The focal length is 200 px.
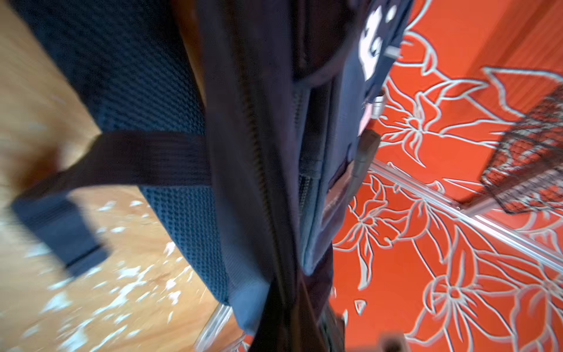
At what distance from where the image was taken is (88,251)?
139 millimetres

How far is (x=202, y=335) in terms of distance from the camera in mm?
362

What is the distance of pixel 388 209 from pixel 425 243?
5.78 inches

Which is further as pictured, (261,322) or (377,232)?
(377,232)

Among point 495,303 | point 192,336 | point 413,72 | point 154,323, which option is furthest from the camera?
point 495,303

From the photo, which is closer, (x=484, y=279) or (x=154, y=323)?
(x=154, y=323)

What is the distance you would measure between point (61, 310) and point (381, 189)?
831 millimetres

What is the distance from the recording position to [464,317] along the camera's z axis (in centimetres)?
57.6

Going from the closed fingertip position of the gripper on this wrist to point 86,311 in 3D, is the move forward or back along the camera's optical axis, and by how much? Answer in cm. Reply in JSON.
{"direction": "forward", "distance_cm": 6.9}

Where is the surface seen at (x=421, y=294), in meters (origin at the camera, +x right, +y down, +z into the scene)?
(0.429, 0.369, 0.620)

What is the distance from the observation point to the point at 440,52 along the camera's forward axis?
1.233 ft

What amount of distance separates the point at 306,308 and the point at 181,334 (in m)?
0.350

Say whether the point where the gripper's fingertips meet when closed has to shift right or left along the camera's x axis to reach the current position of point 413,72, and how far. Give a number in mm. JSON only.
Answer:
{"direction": "right", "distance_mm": 284}

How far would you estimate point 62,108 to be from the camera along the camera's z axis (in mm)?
99

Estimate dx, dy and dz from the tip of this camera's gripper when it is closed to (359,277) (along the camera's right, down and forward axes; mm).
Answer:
(257, 295, 585)

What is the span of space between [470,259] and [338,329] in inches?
25.98

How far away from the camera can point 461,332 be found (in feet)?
1.856

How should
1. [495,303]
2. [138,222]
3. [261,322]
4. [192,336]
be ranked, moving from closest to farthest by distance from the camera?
[261,322], [138,222], [192,336], [495,303]

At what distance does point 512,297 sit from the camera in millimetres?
570

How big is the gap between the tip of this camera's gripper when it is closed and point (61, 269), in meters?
0.155

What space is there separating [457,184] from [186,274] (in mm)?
760

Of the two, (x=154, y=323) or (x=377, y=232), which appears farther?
(x=377, y=232)

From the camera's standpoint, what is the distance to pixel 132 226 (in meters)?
0.160

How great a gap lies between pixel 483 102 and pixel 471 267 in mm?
505

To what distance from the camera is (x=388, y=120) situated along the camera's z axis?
587 millimetres

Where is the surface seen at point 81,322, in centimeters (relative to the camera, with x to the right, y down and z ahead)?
(-16.9, 11.9, 16.4)

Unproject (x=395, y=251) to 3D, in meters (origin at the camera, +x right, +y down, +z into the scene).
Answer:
(0.380, 0.265, 0.683)
